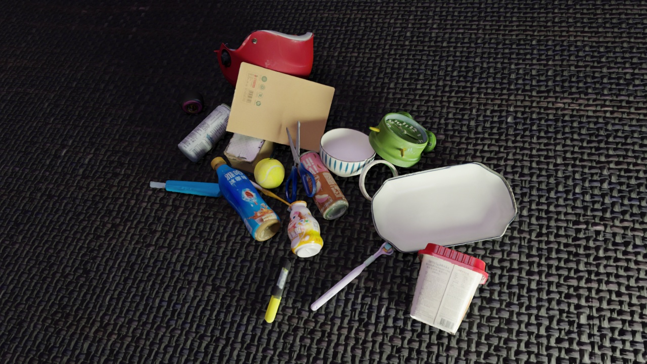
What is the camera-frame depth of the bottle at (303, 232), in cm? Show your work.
Opposite edges: (296, 201), (309, 256)
Real span across the line of sight ≈ 11.2 cm
Span in the image = √((309 - 296)² + (256 - 201)²) = 57 px
Focal length ≈ 460 px
Depth = focal length · real span / span in the image = 460 · 11.2 / 57 = 90.4 cm
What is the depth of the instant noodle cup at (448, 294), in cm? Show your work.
Opposite edges: (458, 251), (429, 325)
Real span across the line of sight ≈ 13.4 cm
Span in the image = √((458 - 429)² + (325 - 251)²) = 79 px
Depth = focal length · real span / span in the image = 460 · 13.4 / 79 = 78.0 cm
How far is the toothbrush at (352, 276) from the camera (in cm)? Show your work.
Opposite edges: (312, 310), (391, 245)
Real span across the line of sight ≈ 19.0 cm
Span in the image = √((391 - 312)² + (310 - 245)²) = 102 px
Depth = focal length · real span / span in the image = 460 · 19.0 / 102 = 85.7 cm
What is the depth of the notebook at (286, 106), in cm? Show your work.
Opposite edges: (233, 95), (327, 119)
Real span across the line of sight ≈ 20.8 cm
Span in the image = √((327 - 233)² + (119 - 95)²) = 97 px
Depth = focal length · real span / span in the image = 460 · 20.8 / 97 = 98.6 cm
